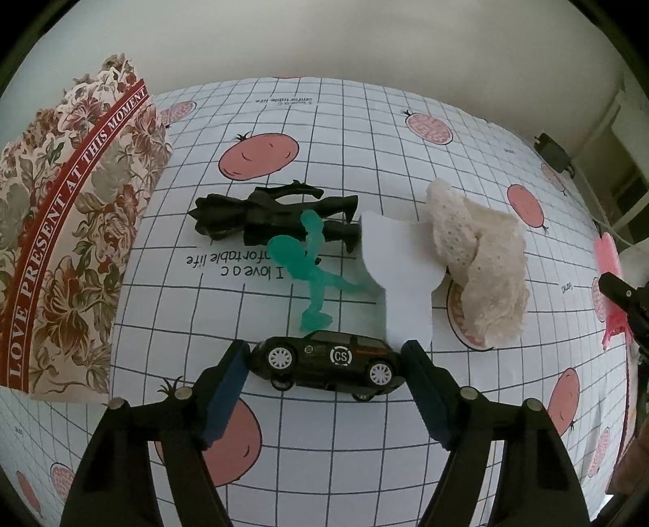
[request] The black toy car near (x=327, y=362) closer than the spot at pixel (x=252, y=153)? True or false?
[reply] True.
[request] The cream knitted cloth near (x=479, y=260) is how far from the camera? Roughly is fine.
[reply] Roughly 11 cm.
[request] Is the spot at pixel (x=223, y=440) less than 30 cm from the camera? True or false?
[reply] True.
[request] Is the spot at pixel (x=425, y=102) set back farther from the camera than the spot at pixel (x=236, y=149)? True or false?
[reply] True.
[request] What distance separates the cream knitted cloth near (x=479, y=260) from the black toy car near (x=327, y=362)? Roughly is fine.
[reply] Roughly 9 cm.
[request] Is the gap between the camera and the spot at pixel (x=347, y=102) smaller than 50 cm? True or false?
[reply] True.
